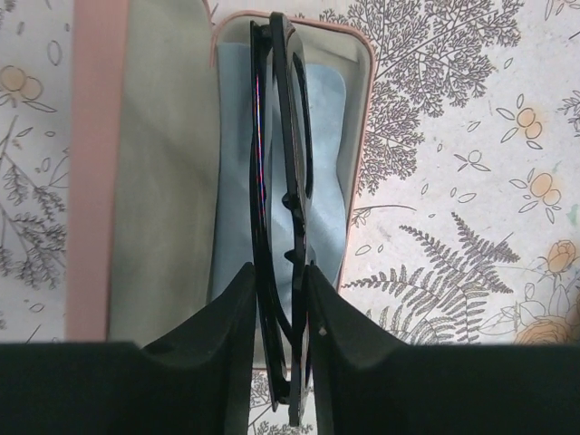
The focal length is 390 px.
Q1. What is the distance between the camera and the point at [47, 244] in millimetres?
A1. 183 millimetres

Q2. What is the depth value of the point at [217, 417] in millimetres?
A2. 63 millimetres

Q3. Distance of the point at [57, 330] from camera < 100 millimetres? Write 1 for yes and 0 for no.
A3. 0

